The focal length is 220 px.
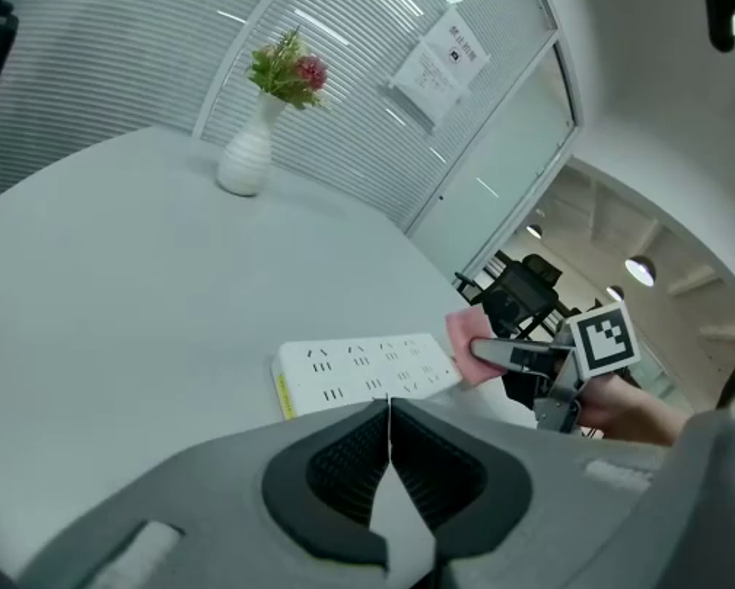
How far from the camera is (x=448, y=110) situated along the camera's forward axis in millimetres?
824

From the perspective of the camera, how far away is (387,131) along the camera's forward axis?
32.80 inches

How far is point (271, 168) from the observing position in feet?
2.286

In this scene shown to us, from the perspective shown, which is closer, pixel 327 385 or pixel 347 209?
pixel 327 385

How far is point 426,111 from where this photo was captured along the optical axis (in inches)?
31.80

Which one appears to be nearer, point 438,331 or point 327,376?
point 327,376

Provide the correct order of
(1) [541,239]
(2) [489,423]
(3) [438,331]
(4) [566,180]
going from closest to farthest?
(2) [489,423]
(3) [438,331]
(4) [566,180]
(1) [541,239]

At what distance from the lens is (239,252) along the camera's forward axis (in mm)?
281

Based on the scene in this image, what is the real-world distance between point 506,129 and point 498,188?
1.474 ft

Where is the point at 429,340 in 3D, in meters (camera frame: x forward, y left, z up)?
(0.303, -0.088, -0.066)

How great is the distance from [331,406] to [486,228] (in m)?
1.905

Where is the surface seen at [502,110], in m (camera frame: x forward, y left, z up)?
(0.879, -0.733, 1.060)

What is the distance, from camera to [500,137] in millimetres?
1105

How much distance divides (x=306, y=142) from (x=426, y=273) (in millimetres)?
679

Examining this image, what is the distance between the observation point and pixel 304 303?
0.275 m

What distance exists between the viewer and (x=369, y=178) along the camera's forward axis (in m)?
0.959

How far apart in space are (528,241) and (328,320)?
17.039ft

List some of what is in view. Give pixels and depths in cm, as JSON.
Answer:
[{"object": "power strip", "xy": [363, 369], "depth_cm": 20.0}]
